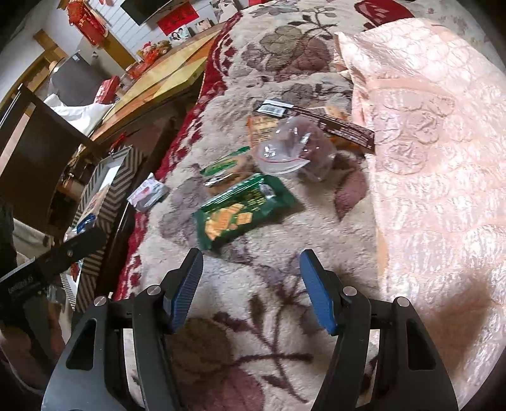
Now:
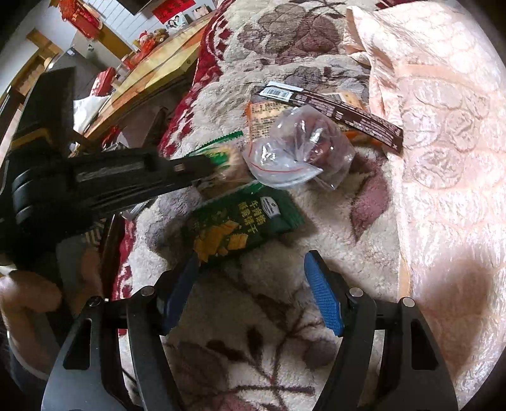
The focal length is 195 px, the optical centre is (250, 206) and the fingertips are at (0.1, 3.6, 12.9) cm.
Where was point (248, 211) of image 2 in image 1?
[250, 195]
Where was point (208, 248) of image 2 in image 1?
[219, 226]
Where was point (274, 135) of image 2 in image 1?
[274, 138]
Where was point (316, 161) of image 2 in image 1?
[305, 157]
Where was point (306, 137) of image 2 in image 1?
[298, 140]
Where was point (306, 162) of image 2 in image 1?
[298, 157]
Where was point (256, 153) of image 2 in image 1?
[259, 151]
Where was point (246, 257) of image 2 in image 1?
[250, 233]
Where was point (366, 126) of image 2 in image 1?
[344, 132]
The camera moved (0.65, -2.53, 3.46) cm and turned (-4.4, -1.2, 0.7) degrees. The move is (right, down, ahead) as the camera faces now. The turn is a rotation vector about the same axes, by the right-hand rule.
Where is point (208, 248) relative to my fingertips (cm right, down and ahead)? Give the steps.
Match in image 1: (219, 226)
Lens distortion: small
With the camera's turn undone = (219, 226) rotated by (4.4, 1.2, -0.7) degrees = (223, 211)
Disparity in y = 211 - 248 = -37 px
Pixels from centre = 211 - 206 = 5 px
Depth = (focal length * move down - pixels from centre * move ahead) / disparity = (195 * (-2.53) - 5 * 3.46) / (-37) = (-493.35 - 17.3) / (-37) = -510.65 / (-37) = 13.8 cm
Right of the camera = (x - centre x) * depth / focal length = (208 - 250) * 13.8 / 195 = -3.0 cm
Down from the camera = (y - centre y) * depth / focal length = (248 - 206) * 13.8 / 195 = 3.0 cm
From the fingertips = (right, down, depth) - fingertips = (-3.0, 3.0, 13.8) - (0.1, 3.6, 12.9) = (-3.1, -0.6, 0.9) cm
Is that point where the fingertips would close? maybe
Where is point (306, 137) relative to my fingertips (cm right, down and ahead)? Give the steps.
Match in image 1: (298, 140)
Lens distortion: too large to triangulate
Depth by eye ≈ 11.1 cm
Right of the camera ≈ 3.4 cm
Down from the camera ≈ -4.3 cm
From the fingertips = (right, down, depth) - fingertips = (3.4, -4.3, 11.1) - (0.1, 3.6, 12.9) = (3.3, -7.9, -1.8) cm
Is that point where the fingertips would close? no
